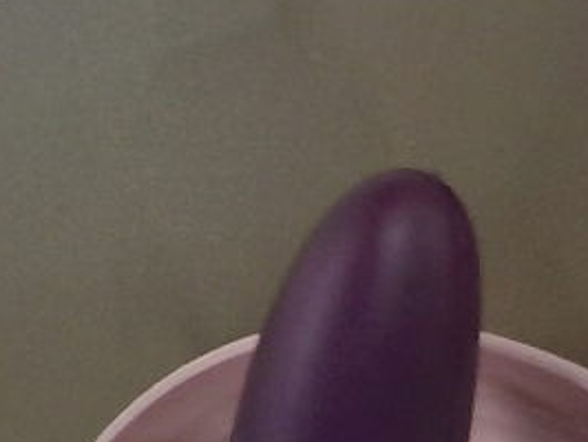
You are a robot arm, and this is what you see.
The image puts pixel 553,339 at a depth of 21.8 cm.
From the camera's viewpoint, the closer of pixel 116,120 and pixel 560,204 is pixel 560,204.
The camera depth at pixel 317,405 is 15.2 cm.
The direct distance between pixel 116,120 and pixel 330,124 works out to 6.6 cm.
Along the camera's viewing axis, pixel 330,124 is 24.5 cm out.
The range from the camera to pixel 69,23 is 28.7 cm.
